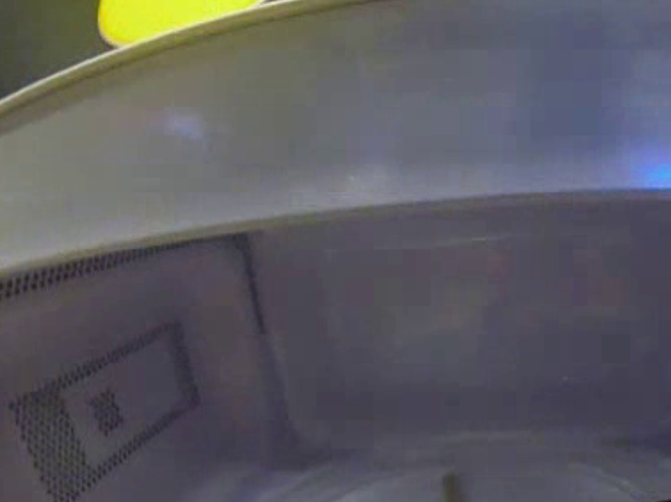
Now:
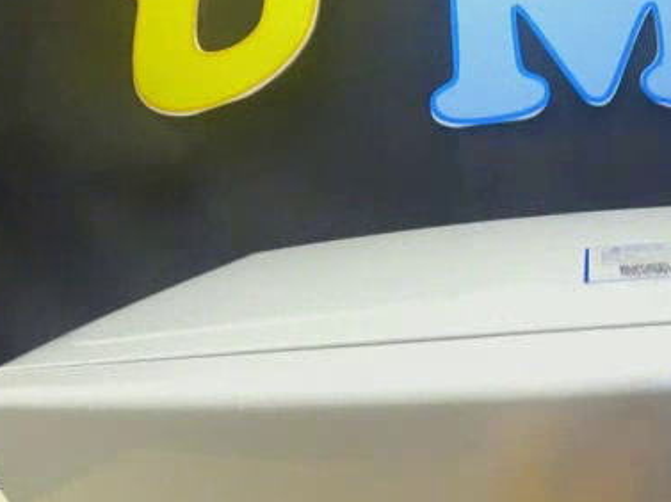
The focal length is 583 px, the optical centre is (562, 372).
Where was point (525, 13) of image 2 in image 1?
out of view
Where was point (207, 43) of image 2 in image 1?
out of view
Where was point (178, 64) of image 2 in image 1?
out of view
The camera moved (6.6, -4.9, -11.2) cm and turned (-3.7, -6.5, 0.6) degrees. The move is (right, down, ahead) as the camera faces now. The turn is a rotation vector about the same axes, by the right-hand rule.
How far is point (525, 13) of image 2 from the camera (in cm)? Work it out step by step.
In image 1: out of view, so can't triangulate
Estimated depth ~ 47.0 cm
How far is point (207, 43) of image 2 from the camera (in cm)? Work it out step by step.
In image 1: out of view, so can't triangulate
Estimated depth ~ 47.6 cm
